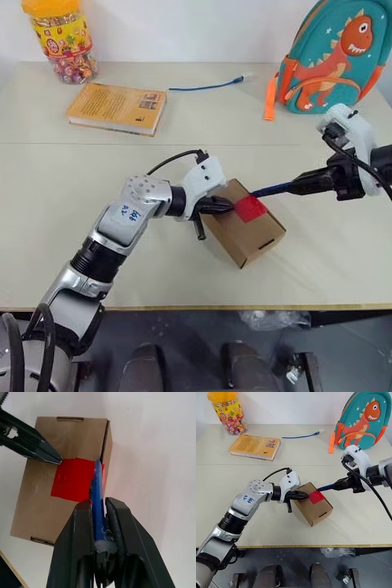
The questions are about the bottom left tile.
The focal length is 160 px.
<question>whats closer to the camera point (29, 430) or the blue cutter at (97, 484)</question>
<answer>the blue cutter at (97, 484)</answer>
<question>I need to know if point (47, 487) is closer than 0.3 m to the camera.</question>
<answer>yes</answer>
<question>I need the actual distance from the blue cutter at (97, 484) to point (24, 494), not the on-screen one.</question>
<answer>0.098 m</answer>
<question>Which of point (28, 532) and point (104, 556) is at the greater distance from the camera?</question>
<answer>point (28, 532)</answer>
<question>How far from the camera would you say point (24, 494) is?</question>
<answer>0.165 m</answer>
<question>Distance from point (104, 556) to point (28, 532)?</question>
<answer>0.118 m</answer>
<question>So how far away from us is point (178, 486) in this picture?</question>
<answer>0.216 m</answer>
